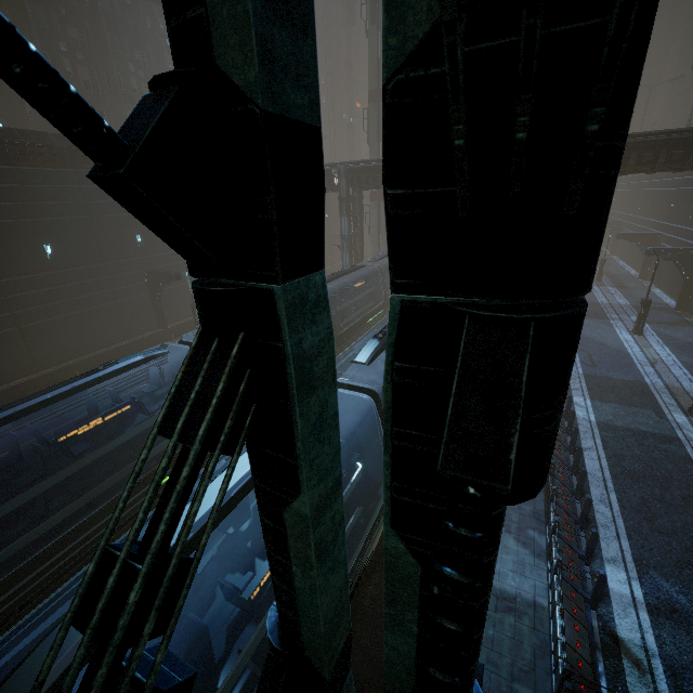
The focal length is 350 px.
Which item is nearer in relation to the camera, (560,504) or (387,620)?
(387,620)

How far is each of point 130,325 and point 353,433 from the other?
25.4 metres

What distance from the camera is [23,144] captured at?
67.4 ft

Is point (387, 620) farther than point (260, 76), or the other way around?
point (387, 620)

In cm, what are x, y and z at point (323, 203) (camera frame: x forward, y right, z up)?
(136, -9, 56)

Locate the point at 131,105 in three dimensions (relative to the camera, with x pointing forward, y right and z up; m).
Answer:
(34.25, -21.25, 23.81)

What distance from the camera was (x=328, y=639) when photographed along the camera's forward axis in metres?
2.06

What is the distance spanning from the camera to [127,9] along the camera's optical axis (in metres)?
34.1

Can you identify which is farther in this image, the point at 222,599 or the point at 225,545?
the point at 225,545

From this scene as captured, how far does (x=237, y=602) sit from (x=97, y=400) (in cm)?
1785

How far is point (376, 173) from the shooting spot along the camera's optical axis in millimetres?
27406

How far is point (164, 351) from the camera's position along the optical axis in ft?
37.9

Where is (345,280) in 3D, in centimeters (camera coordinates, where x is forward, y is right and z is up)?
(2456, -4, 464)

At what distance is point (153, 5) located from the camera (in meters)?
34.8

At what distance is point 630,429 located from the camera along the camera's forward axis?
47.6ft

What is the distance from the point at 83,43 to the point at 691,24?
4728 inches

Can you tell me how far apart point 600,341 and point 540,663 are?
839 inches

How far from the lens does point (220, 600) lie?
19.3ft

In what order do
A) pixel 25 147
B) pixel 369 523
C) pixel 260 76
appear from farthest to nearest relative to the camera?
pixel 25 147 > pixel 369 523 > pixel 260 76

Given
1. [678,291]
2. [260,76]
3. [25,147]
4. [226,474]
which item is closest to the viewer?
[260,76]

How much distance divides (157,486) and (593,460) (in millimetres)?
15798

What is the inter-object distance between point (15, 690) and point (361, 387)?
7154mm

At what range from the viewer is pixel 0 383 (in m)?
21.0
